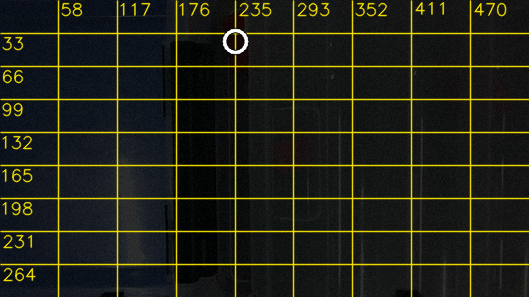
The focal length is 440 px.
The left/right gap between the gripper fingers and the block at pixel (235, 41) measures 0.5 centimetres to the left.
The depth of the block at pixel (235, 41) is 45.4 centimetres.
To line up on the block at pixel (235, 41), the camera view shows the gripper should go up.
